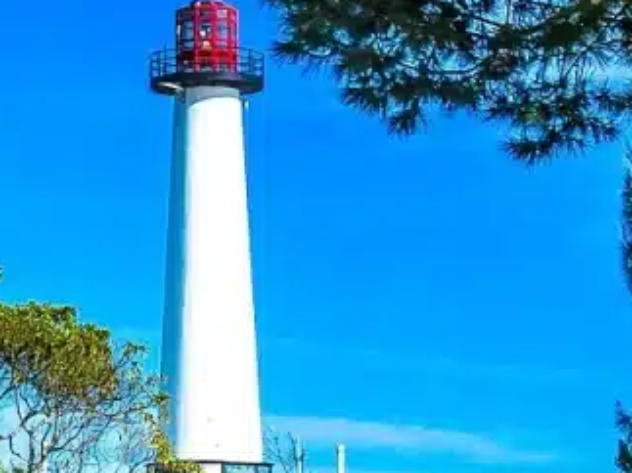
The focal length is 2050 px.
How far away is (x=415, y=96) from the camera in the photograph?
685 inches

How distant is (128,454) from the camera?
4111 cm

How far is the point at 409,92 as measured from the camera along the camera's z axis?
57.0 feet

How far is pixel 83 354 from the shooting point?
1583 inches

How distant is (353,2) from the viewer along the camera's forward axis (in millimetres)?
16680

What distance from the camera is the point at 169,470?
4288 cm

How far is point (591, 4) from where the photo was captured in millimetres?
16076

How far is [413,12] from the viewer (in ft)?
54.5

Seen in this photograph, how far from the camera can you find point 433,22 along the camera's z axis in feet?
54.6
